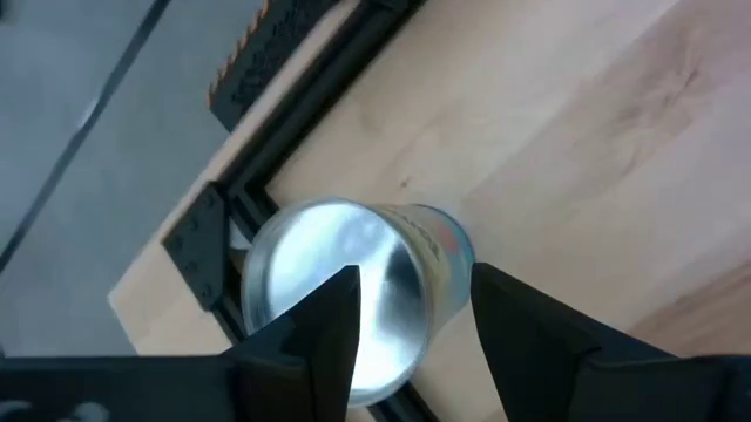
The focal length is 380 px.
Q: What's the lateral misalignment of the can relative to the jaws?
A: left: 0.002 metres
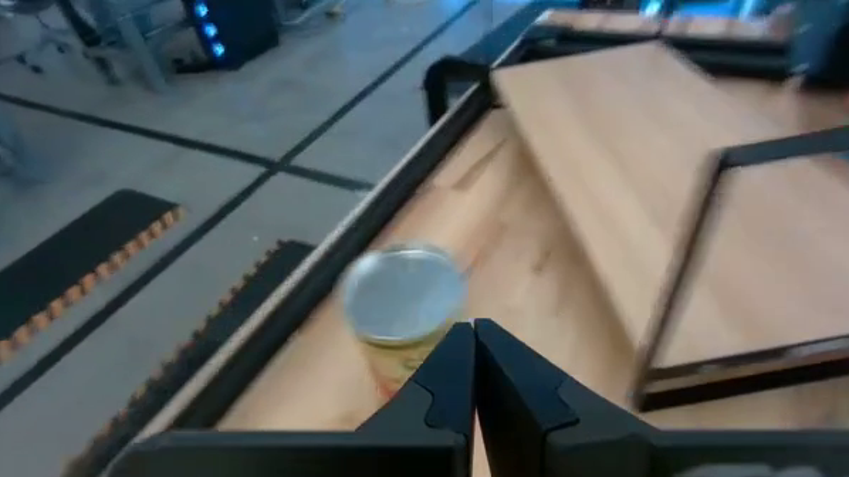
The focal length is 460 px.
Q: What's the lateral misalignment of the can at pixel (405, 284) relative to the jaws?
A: left: 0.023 metres
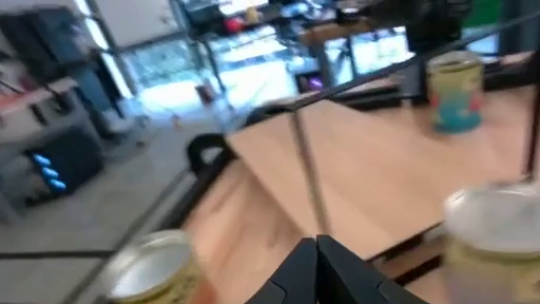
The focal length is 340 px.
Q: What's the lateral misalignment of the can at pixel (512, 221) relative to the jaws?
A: right: 0.124 metres
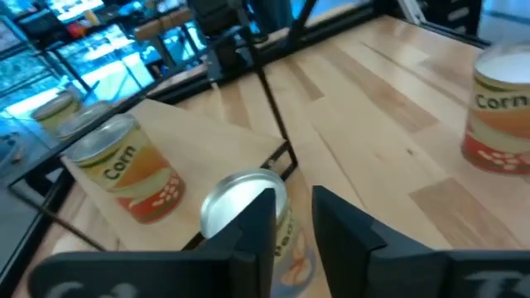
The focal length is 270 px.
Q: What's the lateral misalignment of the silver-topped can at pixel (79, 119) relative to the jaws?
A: left: 0.223 metres
